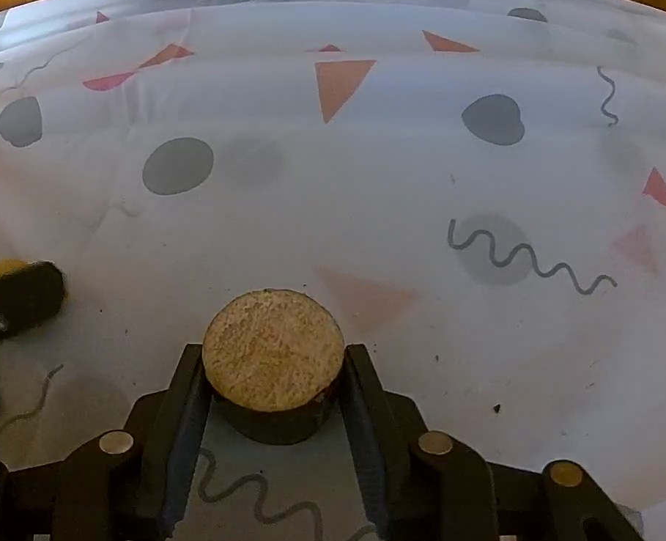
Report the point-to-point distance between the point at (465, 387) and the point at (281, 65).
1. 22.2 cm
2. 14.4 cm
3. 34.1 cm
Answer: 2.
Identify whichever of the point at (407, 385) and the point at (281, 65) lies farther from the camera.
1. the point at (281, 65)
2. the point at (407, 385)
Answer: 1.
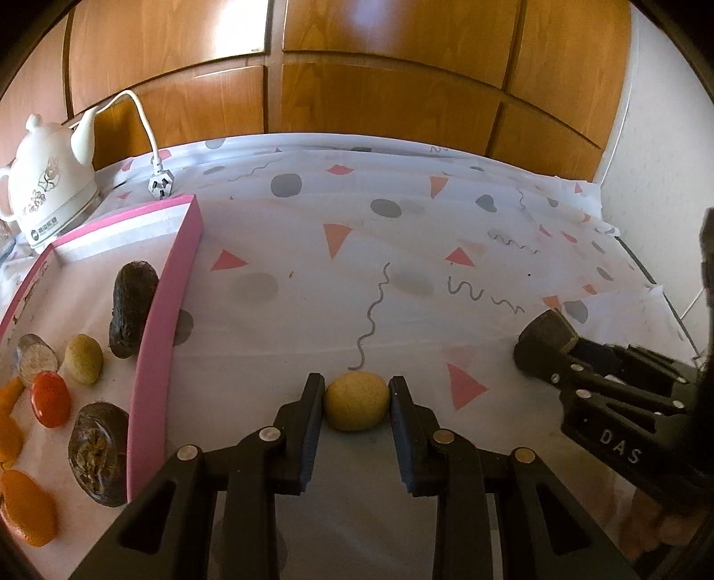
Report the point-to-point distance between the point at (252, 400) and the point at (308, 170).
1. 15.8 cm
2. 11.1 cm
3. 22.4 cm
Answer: 3.
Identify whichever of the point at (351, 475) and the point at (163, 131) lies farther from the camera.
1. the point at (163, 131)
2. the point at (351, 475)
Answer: 1.
